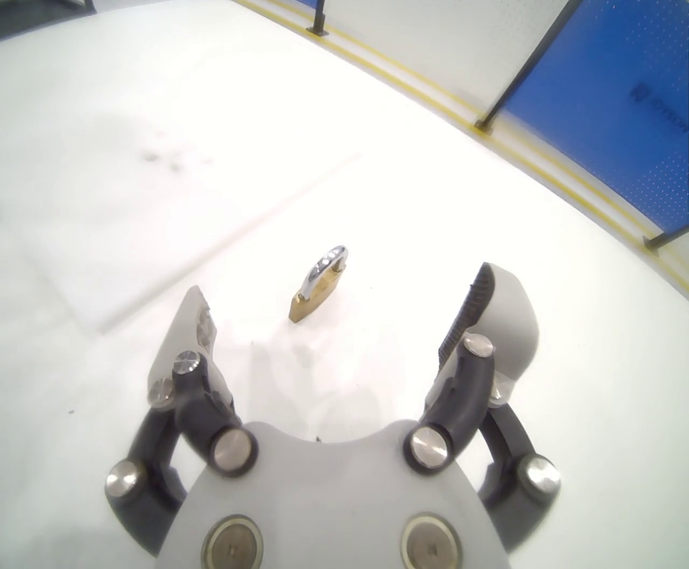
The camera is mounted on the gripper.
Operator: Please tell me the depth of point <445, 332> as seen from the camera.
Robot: Roughly 8.3 inches
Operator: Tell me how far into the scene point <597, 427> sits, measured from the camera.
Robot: Roughly 7.9 inches
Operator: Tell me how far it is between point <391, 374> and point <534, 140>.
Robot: Roughly 85.5 inches
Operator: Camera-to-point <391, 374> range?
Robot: Roughly 7.2 inches
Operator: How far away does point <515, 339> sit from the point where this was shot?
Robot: Roughly 2.9 inches
